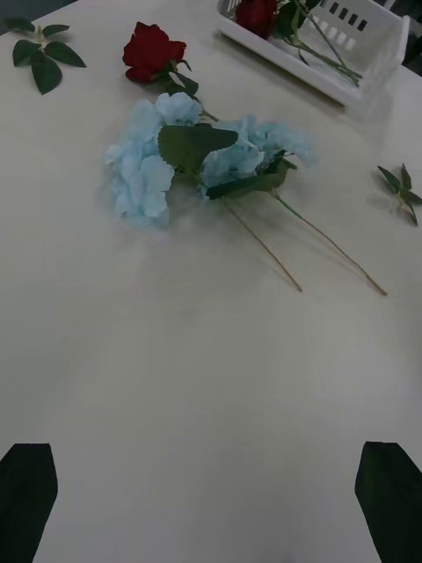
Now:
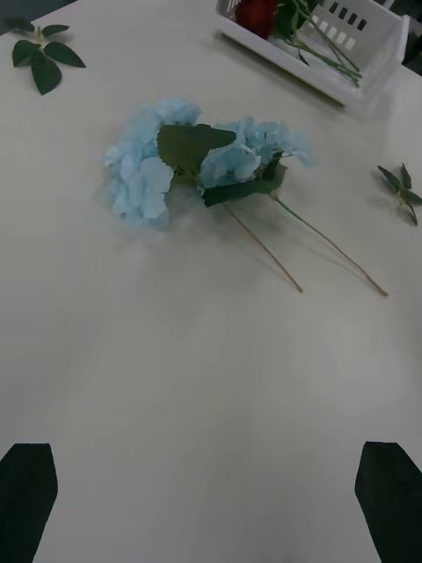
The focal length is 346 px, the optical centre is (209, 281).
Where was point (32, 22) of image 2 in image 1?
[32, 22]
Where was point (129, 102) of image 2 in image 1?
[130, 101]
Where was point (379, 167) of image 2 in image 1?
[379, 167]
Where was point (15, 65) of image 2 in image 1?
[15, 65]
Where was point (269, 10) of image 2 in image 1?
[269, 11]
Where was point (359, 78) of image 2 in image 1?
[359, 79]
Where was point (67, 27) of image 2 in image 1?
[67, 27]
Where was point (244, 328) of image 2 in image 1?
[245, 327]
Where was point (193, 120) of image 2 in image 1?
[194, 118]
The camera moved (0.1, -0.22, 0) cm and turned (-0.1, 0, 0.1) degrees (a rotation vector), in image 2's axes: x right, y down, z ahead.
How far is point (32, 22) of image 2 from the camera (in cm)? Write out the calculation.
Match in image 1: (32, 22)
Lens distortion: too large to triangulate
Depth ≈ 52.3 cm
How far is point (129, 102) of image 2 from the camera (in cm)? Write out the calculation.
Match in image 1: (130, 101)
Lens distortion: small
With the camera's turn undone = (130, 101) rotated by (0.1, 0, -0.1) degrees = (130, 100)
Shift in y = 100 − 102 = -2 px, too small to triangulate
Depth ≈ 50.2 cm
